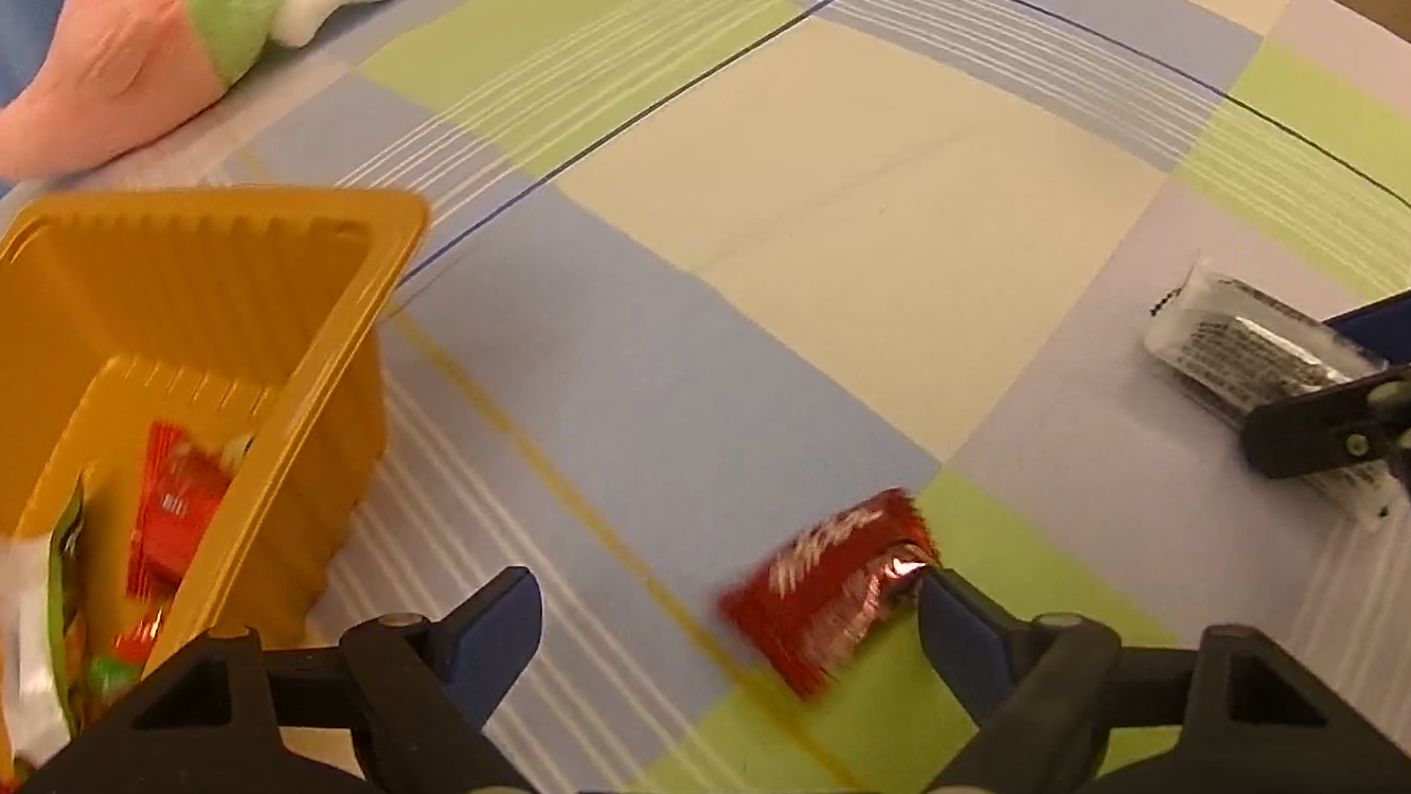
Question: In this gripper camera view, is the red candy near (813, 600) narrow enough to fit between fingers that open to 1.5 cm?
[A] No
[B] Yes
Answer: [A]

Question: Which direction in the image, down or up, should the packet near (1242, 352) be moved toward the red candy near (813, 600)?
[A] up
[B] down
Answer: [B]

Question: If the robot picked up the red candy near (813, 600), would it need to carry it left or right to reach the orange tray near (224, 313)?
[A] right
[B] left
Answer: [B]

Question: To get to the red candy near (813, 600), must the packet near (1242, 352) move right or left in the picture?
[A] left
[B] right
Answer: [A]

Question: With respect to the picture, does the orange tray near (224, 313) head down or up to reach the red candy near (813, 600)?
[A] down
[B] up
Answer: [A]

